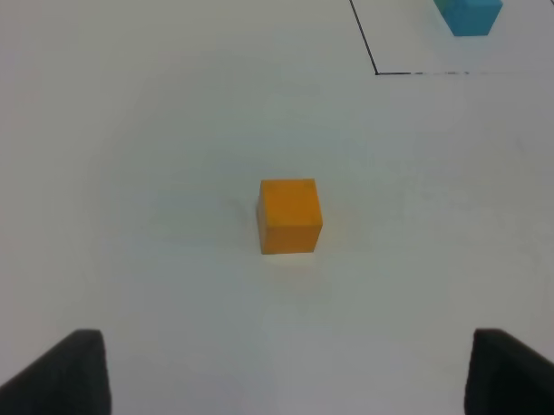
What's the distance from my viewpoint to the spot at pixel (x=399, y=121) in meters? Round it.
0.50 m from the camera.
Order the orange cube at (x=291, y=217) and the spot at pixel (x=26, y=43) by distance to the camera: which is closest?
Going with the orange cube at (x=291, y=217).
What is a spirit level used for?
It's used to check whether a surface is perfectly horizontal or vertical.
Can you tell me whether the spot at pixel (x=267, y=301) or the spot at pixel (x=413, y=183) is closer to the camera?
The spot at pixel (x=267, y=301) is nearer.
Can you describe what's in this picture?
An orange block sits on a plain pale surface between two dark gripper fingers at the lower corners, with part of a teal block near the top right and thin black lines on the surface.
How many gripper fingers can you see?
Two
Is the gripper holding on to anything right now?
No, the gripper is open and isn't holding anything.
